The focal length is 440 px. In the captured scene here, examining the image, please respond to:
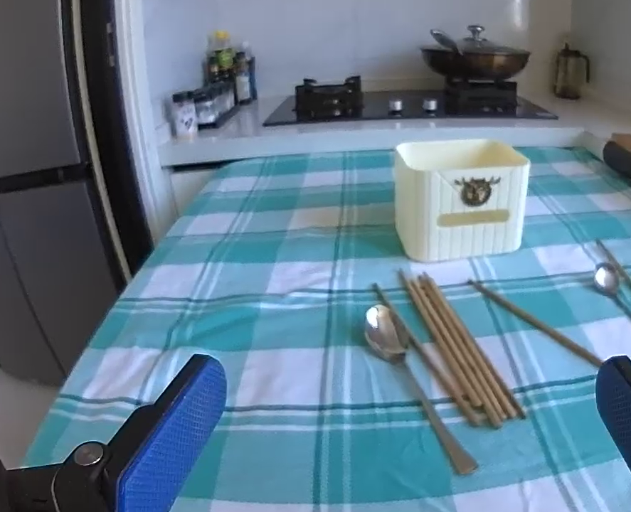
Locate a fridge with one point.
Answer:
(1,83)

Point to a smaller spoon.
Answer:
(606, 279)

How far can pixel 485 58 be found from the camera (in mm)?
979

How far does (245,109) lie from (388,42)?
1.758 feet

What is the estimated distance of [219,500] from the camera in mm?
289

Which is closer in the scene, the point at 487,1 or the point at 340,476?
the point at 340,476

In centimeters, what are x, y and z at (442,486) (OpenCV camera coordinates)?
(8.4, 16.9, 27.8)

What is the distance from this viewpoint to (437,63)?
1.069 meters

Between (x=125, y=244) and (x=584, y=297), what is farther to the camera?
(x=125, y=244)

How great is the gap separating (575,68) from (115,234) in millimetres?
1476

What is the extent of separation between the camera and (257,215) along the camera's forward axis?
733 mm

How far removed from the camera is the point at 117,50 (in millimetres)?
820

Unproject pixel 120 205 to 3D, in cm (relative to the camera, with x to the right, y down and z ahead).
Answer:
(-48.4, -11.4, 100.2)

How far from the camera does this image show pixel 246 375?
411mm

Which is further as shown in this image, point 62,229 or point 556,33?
point 556,33

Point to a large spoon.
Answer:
(388, 332)

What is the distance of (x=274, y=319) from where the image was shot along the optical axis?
0.483 m

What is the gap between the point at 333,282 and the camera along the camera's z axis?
1.744 feet

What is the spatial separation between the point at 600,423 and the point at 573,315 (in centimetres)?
15.6

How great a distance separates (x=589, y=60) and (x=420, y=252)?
3.753ft

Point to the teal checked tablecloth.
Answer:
[342, 509]

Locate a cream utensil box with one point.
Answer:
[461, 198]
